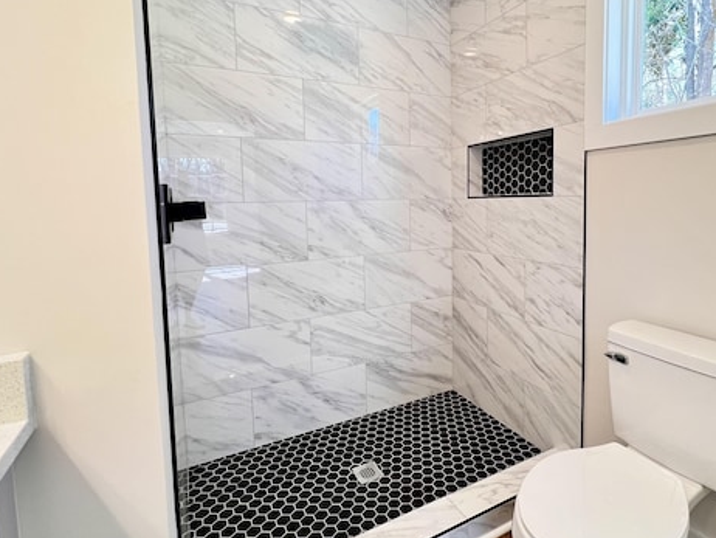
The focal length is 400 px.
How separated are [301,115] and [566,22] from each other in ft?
4.27

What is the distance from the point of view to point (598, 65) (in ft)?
4.59

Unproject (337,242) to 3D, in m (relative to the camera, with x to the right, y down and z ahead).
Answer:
(-0.10, -0.15, 2.19)

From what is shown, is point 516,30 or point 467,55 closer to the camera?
point 516,30

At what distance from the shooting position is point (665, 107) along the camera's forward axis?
1.28 metres

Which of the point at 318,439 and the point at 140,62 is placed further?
the point at 318,439

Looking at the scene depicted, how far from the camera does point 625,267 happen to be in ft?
4.66

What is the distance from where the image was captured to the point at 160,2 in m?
1.71

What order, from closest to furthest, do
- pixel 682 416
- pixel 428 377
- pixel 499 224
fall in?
pixel 682 416, pixel 499 224, pixel 428 377

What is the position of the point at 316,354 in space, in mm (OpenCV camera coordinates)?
(-202, 445, 2230)

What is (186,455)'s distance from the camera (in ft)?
5.96

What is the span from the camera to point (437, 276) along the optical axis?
8.06ft

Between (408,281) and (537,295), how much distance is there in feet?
2.51

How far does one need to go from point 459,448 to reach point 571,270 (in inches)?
41.2

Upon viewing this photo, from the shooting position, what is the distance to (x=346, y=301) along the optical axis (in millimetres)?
2254

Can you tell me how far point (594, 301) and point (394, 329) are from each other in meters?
1.14

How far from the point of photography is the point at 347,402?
2.34 meters

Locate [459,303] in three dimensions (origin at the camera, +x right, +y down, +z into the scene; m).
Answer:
(0.65, 0.20, 2.45)

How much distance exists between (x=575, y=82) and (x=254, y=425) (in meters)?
2.21

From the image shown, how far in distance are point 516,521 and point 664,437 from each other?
558 mm

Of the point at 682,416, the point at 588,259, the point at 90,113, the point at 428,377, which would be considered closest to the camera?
the point at 90,113

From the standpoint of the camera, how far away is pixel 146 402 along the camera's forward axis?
0.89m
